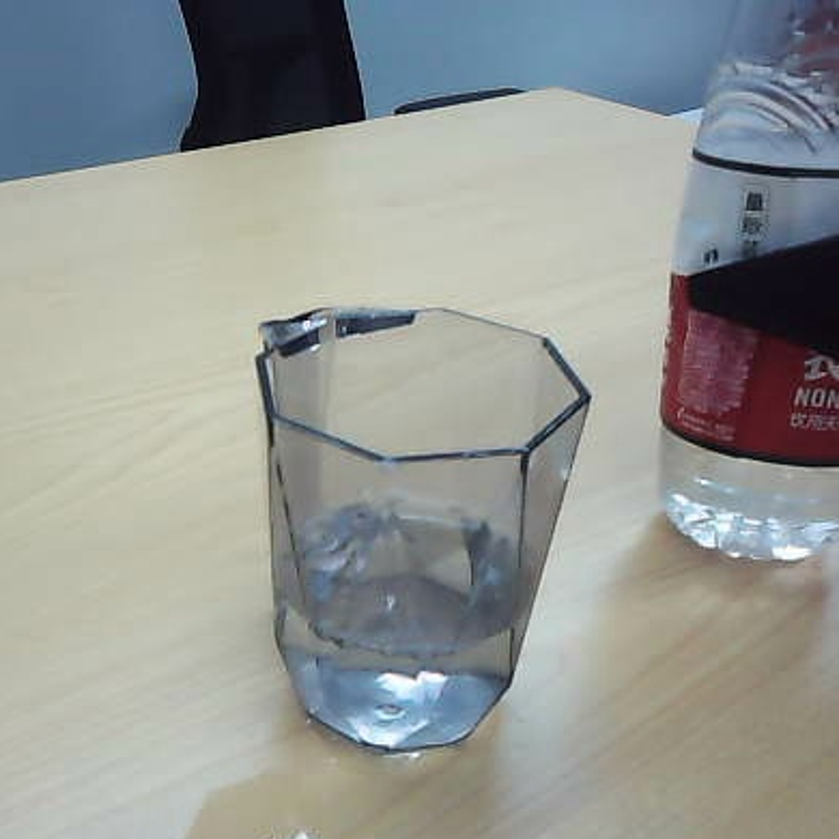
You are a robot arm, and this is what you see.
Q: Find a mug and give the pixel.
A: (x=414, y=541)
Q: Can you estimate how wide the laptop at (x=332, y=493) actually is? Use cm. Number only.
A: Laptop not visible.
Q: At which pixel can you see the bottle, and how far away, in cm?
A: (x=734, y=390), 29.9 cm
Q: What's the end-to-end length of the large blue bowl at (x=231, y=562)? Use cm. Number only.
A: Not visible.
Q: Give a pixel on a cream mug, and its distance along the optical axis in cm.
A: Not in this picture.
